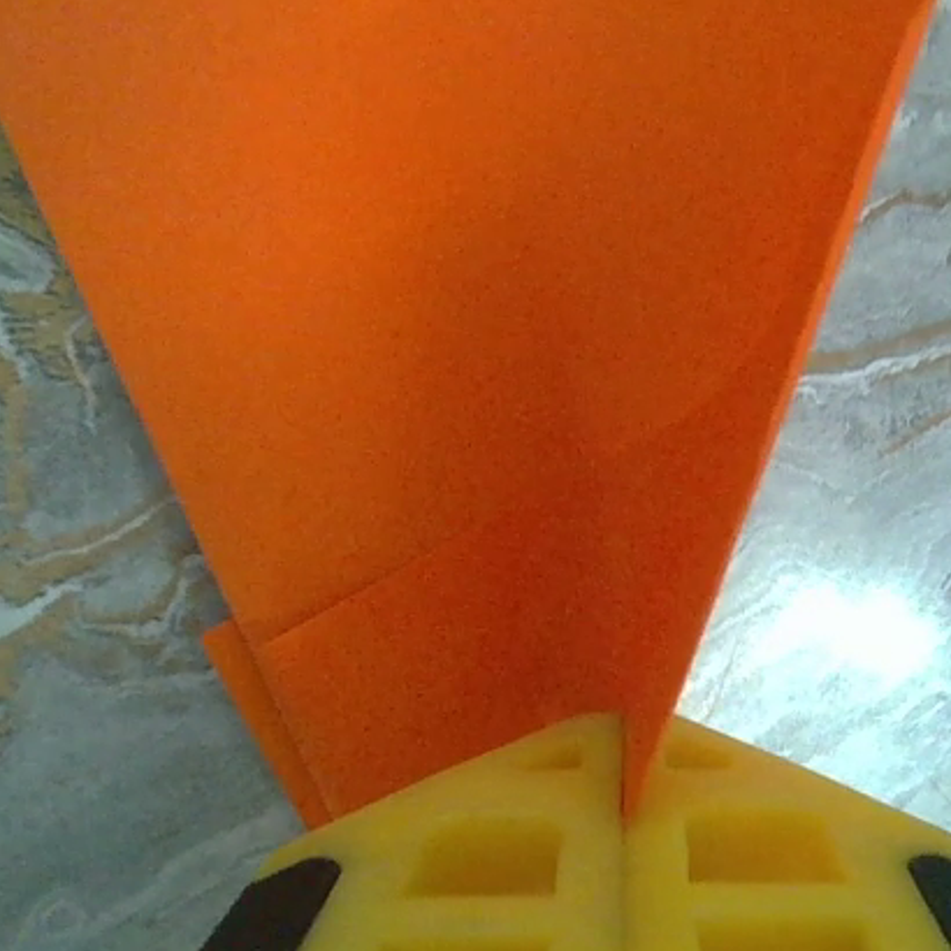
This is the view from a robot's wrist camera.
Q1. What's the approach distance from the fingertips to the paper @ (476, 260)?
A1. 2.2 cm.

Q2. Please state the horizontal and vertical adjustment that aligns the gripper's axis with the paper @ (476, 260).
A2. Left by 1.5 cm, then up by 4.7 cm.

